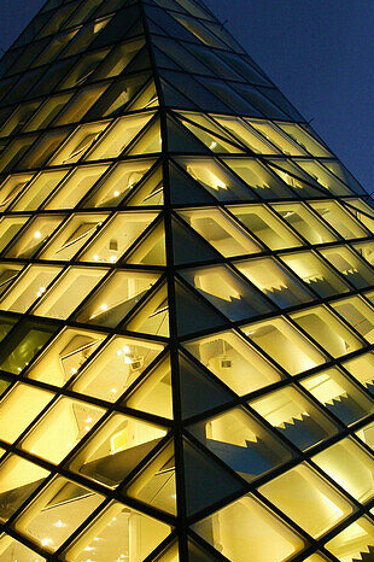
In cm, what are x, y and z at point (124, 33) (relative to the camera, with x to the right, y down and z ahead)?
(-175, -678, 2074)

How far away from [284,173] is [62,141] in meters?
5.80

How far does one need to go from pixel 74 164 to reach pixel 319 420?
896 cm

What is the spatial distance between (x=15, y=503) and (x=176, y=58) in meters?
13.3

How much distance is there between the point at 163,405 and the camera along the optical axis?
35.2 ft

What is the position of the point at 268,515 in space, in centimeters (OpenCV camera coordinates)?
(123, 350, 976)

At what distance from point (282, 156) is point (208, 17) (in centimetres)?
976

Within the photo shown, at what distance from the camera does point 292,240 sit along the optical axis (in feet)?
52.2

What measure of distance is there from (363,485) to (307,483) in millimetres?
1436

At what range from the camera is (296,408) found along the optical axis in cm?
1212

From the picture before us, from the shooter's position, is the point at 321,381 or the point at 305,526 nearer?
the point at 305,526

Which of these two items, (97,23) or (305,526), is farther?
(97,23)

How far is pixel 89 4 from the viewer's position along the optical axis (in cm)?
2490

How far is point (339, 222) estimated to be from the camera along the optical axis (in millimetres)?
18166

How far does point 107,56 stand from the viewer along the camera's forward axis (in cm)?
2034

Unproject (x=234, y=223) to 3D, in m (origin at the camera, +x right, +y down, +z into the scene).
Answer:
(0.99, -1.13, 14.62)

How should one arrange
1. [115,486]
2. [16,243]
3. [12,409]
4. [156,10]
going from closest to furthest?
[115,486] < [12,409] < [16,243] < [156,10]

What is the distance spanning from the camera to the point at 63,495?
10925 millimetres

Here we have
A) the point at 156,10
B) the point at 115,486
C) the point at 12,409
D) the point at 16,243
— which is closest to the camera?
the point at 115,486

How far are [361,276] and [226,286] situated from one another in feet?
16.0

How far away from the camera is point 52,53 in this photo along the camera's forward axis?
23785 mm

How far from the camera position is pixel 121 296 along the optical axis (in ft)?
43.8

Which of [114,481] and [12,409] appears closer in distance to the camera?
[114,481]
